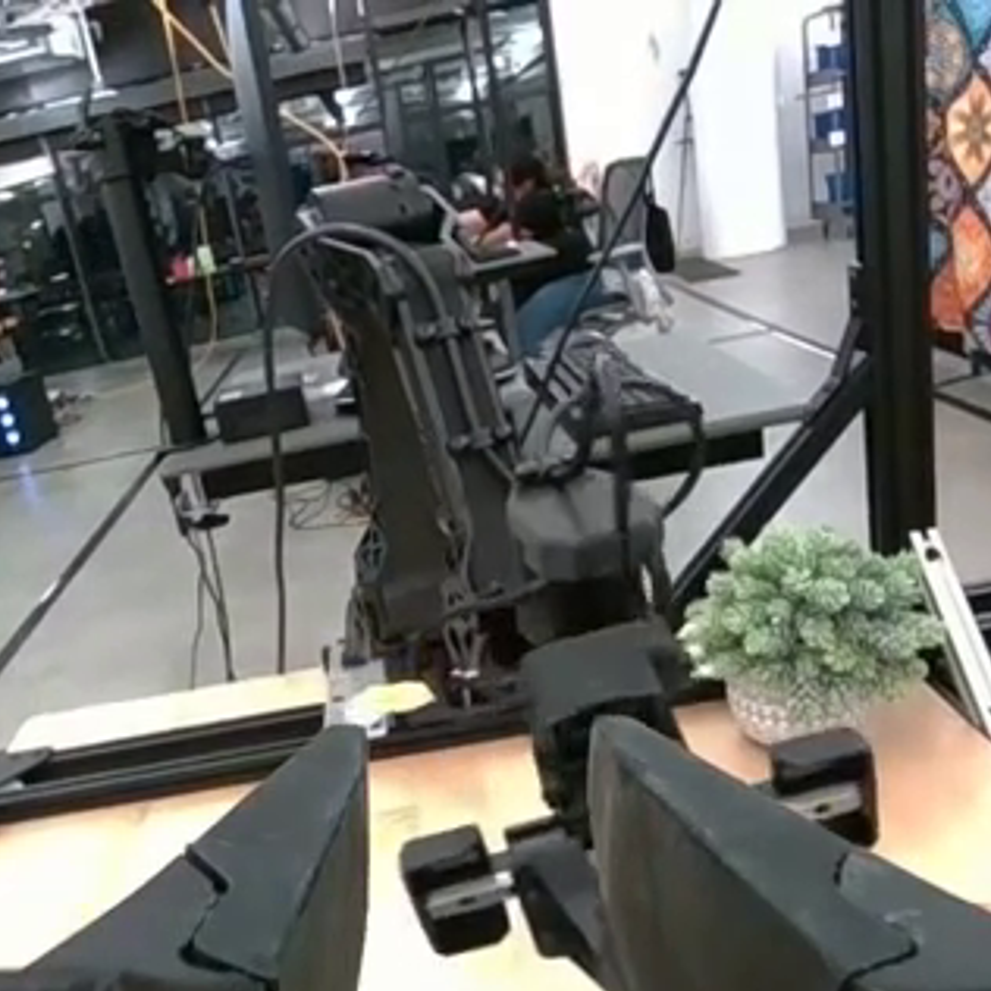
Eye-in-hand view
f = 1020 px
the small green plant at [813, 628] z distance from camera: 63 cm
the small green plant at [813, 628] measured width: 14 cm
